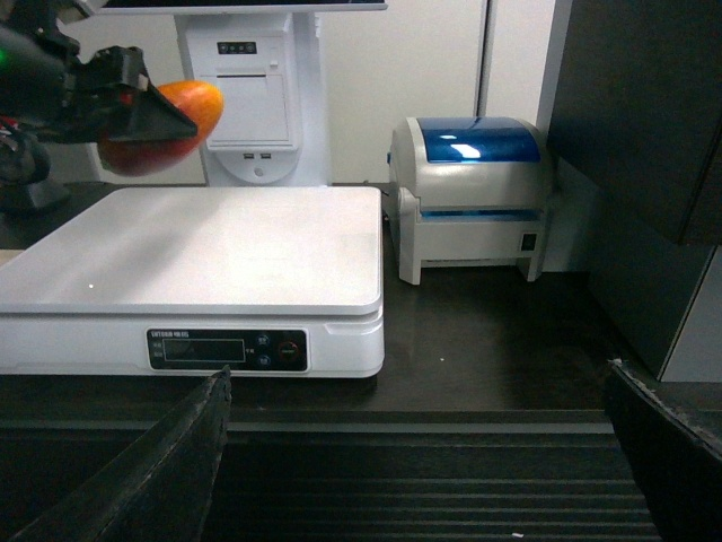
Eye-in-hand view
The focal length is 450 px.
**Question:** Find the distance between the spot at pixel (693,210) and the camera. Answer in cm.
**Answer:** The depth is 27.9 centimetres.

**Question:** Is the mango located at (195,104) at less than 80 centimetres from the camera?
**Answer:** yes

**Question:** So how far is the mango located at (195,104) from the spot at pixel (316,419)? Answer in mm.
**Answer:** That's roughly 272 millimetres.

